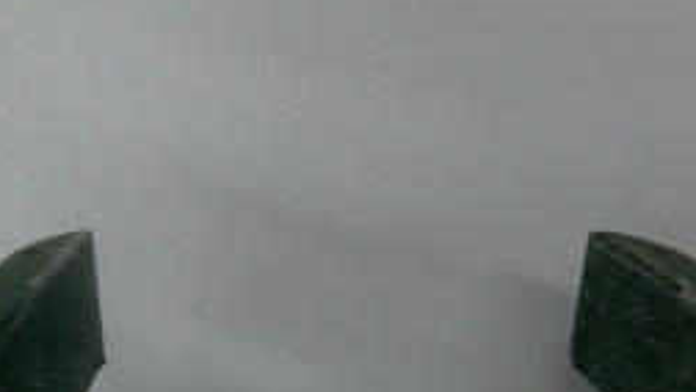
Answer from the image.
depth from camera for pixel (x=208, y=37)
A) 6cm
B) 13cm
B)
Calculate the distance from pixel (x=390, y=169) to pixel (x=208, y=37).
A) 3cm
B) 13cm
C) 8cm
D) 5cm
D)
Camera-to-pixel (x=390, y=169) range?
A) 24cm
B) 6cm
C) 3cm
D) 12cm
D)
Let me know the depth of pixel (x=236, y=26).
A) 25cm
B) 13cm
B)
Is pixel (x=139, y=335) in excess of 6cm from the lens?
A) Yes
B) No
A)
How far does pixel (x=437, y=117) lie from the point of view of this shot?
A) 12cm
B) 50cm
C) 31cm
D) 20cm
A)
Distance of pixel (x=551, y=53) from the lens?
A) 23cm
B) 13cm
B)
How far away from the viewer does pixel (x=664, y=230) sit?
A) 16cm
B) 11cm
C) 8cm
B)
